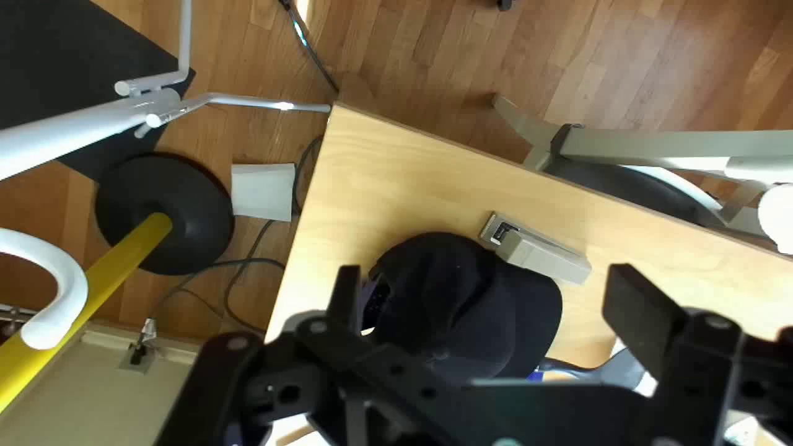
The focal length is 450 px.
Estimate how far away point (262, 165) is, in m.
1.213
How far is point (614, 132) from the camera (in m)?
0.671
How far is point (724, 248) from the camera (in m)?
0.584
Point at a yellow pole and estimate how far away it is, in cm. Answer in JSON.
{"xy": [124, 260], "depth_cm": 97.1}
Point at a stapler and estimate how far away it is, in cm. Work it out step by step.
Pixel: (539, 250)
Endpoints: (484, 228), (587, 277)
Size in the image = sqrt((587 - 484)**2 + (277 - 228)**2) = 114 px
Real size ~ 13.4 cm
Depth = focal length * real size / size in the image = 450 * 13.4 / 114 = 52.9 cm
